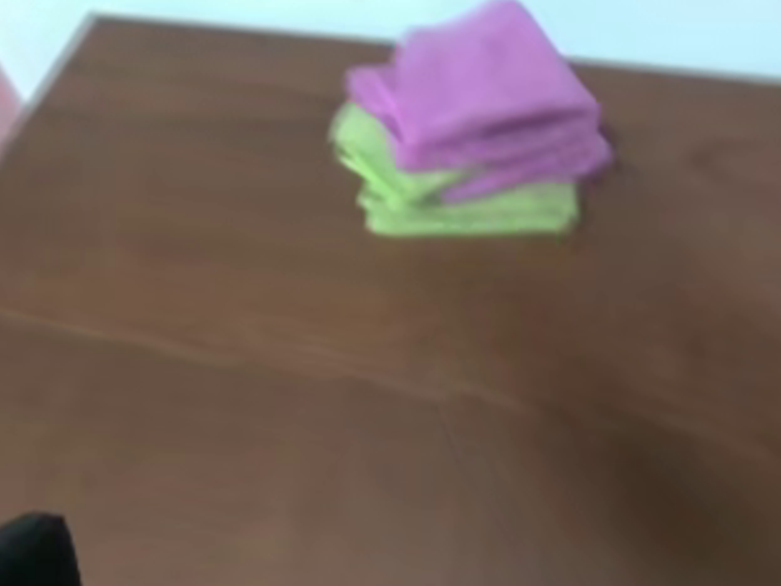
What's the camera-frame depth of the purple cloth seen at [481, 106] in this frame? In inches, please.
around 21.8 inches

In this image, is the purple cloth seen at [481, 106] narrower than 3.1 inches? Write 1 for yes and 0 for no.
0

